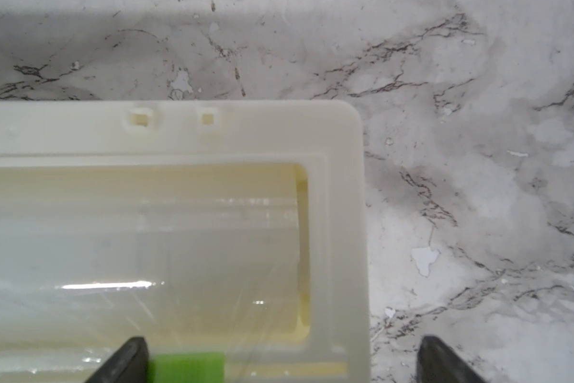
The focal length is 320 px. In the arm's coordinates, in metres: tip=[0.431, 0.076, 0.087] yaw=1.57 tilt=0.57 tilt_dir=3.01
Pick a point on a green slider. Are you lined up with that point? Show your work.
Green slider: at (185, 376)
Going straight down, the gripper lands at: (274, 346)
Error right in the picture ≈ -0.028 m
Error up in the picture ≈ -0.006 m
Picture right, in the arm's axes = (cos(yaw), sin(yaw)) = (cos(1.57), sin(1.57)) = (0.001, 1.000)
Picture up, in the arm's axes = (-sin(yaw), cos(yaw)) = (-1.000, 0.001)
Move = error right × picture right + error up × picture up = -0.028 × (0.001, 1.000) + (-0.006) × (-1.000, 0.001) = (0.006, -0.028) m
New position = tip + move = (0.431, 0.076) + (0.006, -0.028) = (0.437, 0.048) m
Distance to move = √(0.006² + (-0.028)²) = 0.029 m
Lined up (within 0.02 m)? 0.029 ≥ 0.02, so no
